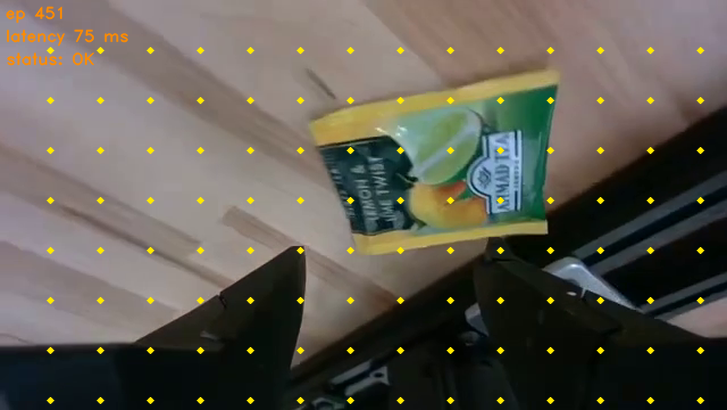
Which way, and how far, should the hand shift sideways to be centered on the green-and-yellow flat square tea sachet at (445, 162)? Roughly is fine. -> Roughly 2 centimeters to the right.
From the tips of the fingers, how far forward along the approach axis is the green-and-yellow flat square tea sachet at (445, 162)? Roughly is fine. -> Around 3 centimeters to go.
